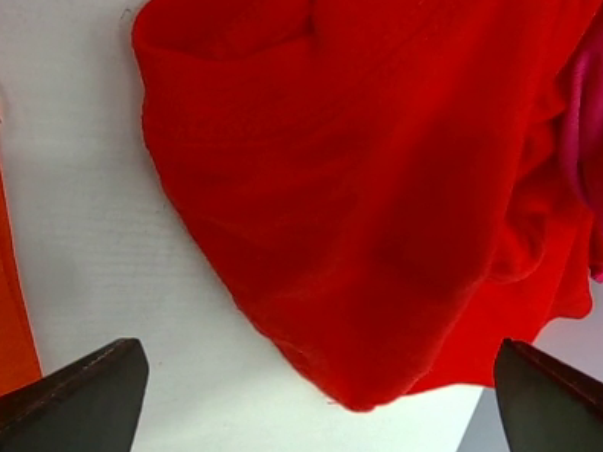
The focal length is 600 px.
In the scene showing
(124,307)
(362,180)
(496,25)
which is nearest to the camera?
(496,25)

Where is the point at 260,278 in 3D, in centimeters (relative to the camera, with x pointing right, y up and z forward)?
(-1.2, -1.5, 17.0)

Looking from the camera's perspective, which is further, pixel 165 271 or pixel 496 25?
pixel 165 271

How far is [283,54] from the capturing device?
13.7cm

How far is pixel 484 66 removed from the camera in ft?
0.40

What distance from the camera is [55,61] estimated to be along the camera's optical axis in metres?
0.13

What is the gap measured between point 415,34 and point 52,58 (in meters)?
0.08

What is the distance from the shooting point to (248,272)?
16.9cm

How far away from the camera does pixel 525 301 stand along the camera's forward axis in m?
0.28

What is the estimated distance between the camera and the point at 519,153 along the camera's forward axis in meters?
0.14

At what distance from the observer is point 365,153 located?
5.43 inches

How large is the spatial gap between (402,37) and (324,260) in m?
0.06

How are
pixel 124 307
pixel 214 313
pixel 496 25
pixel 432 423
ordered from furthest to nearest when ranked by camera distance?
pixel 432 423 → pixel 214 313 → pixel 124 307 → pixel 496 25

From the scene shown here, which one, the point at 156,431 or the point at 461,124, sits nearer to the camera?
the point at 461,124

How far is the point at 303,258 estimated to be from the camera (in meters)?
0.16

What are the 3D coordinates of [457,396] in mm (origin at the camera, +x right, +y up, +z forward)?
(81, -88, 305)

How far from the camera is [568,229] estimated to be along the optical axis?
0.874 feet

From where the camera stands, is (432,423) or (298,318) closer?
(298,318)

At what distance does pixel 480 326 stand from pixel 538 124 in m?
0.11

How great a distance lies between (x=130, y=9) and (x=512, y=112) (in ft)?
0.28

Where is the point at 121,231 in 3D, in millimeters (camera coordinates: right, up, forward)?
(-46, -2, 155)

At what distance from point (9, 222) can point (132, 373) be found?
0.04m

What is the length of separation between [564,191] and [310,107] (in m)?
0.15
